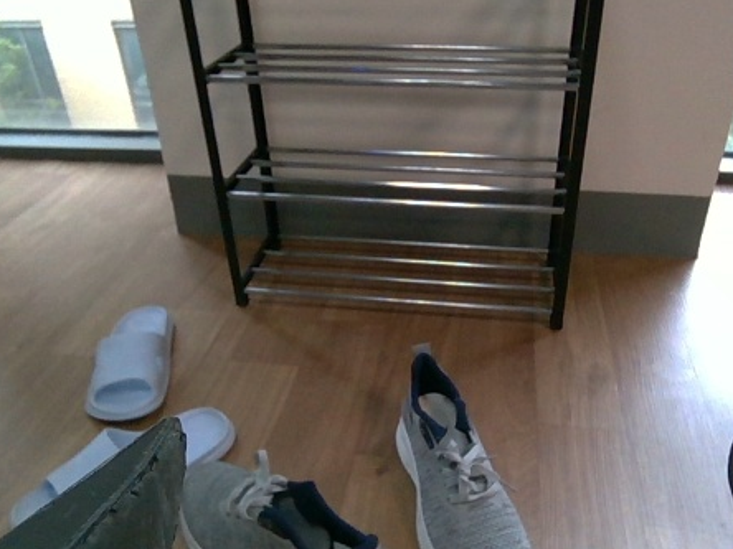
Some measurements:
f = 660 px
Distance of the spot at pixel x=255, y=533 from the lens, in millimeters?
579 mm
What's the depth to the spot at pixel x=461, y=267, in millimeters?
1116 mm
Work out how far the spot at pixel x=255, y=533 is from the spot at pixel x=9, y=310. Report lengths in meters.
0.691 m
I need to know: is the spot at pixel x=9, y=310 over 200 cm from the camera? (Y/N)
N
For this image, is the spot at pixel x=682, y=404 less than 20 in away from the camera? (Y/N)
N
